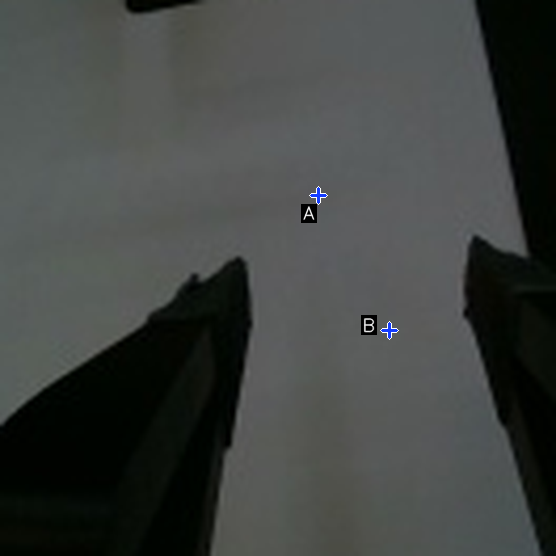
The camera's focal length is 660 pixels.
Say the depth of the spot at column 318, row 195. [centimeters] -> 28.5
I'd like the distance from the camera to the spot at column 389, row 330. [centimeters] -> 26.2
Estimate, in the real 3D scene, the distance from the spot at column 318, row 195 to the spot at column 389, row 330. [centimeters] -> 5.5
